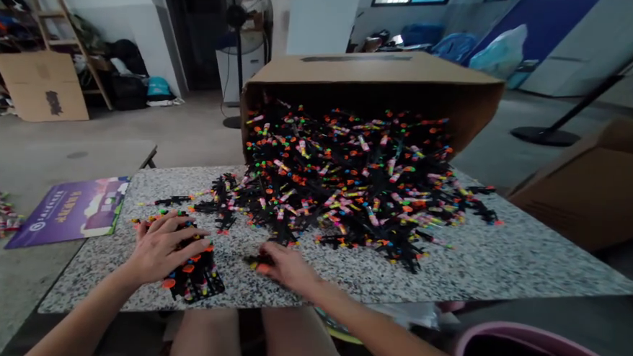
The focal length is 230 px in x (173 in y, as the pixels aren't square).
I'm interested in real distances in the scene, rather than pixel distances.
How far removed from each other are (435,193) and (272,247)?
1.659 ft

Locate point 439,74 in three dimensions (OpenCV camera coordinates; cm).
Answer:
(25.3, -29.8, 66.2)

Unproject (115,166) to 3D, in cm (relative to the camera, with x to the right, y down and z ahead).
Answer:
(-72.6, -6.9, 67.3)

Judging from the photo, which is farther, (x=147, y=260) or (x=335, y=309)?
(x=335, y=309)

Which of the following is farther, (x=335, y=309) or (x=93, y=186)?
(x=93, y=186)

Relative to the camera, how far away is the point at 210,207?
0.523 meters

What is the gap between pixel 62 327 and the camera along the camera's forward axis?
0.138 metres

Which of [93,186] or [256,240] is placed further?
[93,186]

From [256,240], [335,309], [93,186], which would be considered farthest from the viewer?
[93,186]

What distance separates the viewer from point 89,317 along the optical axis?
0.154 meters

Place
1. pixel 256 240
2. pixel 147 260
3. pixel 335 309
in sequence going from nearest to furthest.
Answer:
pixel 147 260 < pixel 335 309 < pixel 256 240

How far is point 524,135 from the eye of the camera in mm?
2872

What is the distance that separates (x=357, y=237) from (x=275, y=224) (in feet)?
0.600

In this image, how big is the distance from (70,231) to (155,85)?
2.949 m

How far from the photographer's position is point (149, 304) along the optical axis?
0.302m

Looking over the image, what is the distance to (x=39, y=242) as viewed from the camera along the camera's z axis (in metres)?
0.344

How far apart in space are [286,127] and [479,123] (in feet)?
1.494

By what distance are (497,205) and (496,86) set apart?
402 millimetres

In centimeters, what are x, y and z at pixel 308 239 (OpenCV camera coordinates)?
(-1.9, 18.8, 51.6)

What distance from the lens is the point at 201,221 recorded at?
1.663ft

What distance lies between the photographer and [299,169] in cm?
59.5

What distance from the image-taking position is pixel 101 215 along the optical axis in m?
0.453

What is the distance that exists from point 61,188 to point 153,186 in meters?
0.305
